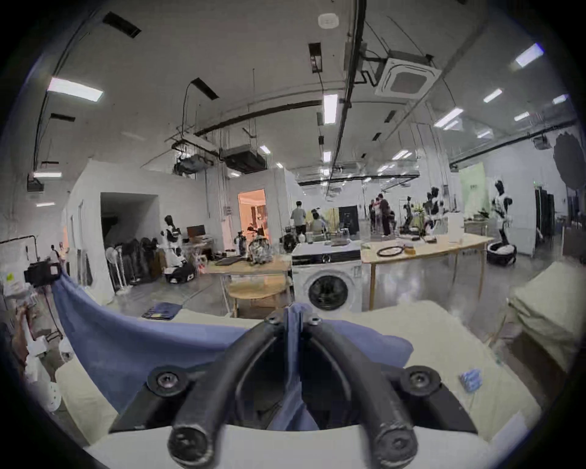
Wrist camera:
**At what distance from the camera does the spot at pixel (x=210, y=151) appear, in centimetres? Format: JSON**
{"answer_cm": 489.6}

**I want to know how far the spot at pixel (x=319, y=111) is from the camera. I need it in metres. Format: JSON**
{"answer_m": 5.712}

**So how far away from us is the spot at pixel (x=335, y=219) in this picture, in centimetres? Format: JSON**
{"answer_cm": 769.3}

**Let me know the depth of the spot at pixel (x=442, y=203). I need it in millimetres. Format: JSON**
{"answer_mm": 2894}

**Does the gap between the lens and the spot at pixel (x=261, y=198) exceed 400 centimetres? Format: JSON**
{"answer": true}

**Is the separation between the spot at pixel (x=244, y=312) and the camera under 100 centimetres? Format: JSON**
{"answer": false}

